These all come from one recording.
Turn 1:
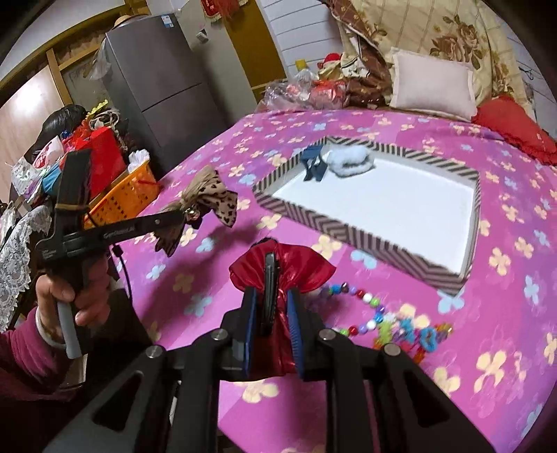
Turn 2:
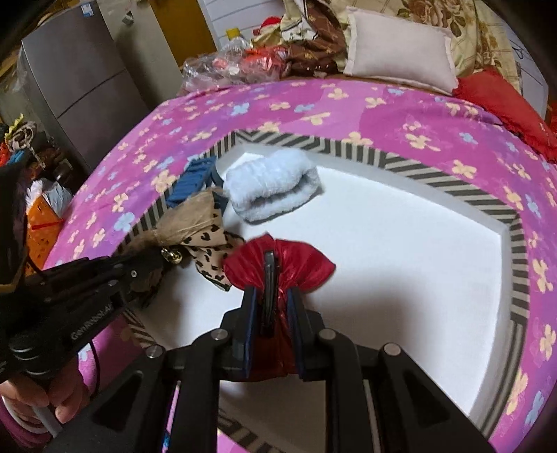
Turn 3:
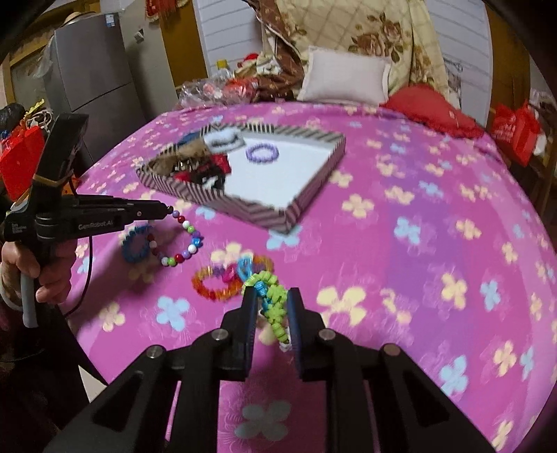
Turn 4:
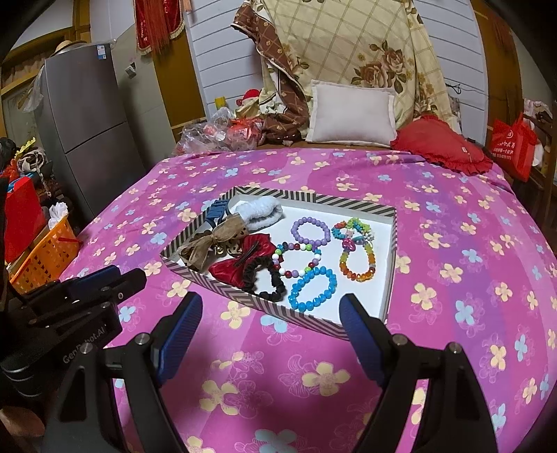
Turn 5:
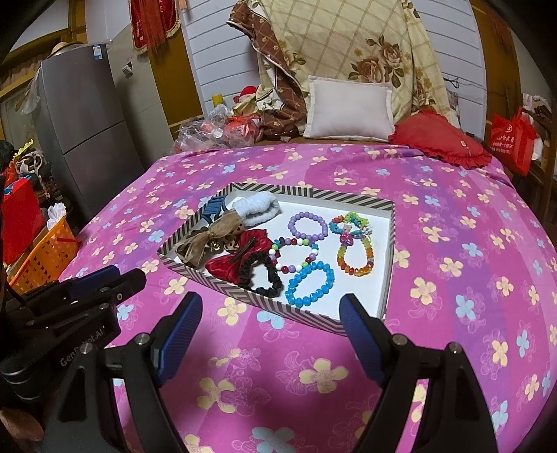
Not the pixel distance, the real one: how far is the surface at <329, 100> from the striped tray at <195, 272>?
0.942m

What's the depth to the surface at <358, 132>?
0.757m

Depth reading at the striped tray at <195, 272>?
0.266m

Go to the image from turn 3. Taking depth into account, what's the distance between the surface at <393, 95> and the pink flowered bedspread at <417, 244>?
0.831m

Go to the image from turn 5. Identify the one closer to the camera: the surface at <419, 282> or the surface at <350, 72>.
the surface at <419, 282>

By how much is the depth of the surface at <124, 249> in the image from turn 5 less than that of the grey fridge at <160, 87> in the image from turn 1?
0.572m

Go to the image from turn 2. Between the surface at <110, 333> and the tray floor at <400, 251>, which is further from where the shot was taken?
the surface at <110, 333>

